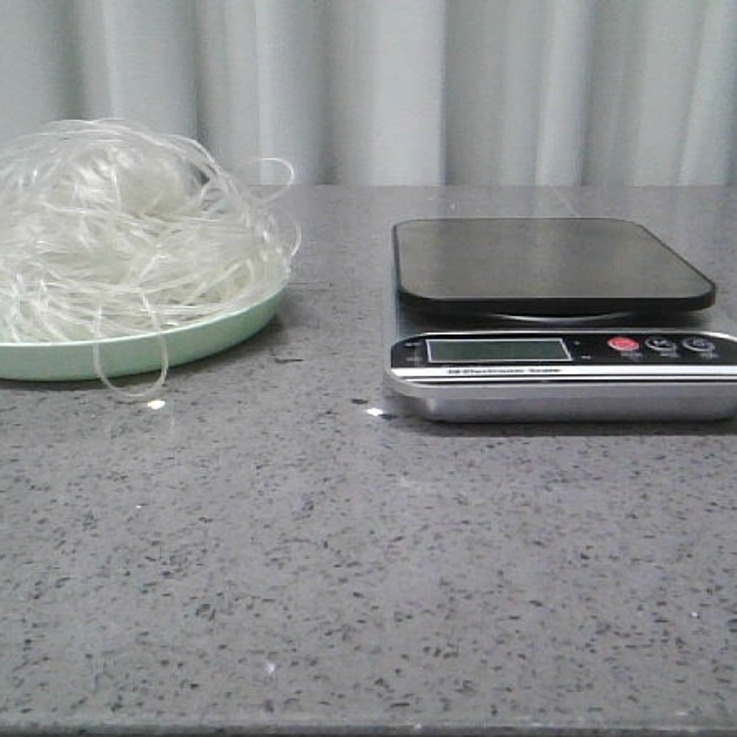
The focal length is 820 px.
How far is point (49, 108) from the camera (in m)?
0.762
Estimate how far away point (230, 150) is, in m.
0.815
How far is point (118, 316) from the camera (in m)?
0.348
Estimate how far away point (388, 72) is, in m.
0.742
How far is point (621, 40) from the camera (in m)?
0.775
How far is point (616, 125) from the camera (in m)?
0.800
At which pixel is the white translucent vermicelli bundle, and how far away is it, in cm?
(90, 230), 34.3 cm
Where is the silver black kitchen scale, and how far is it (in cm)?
(516, 320), 34.7 cm
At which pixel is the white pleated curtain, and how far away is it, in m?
(355, 93), 0.804 m
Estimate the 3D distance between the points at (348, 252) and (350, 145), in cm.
11.0
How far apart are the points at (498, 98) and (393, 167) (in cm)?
13.6
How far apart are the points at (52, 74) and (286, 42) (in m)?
0.224
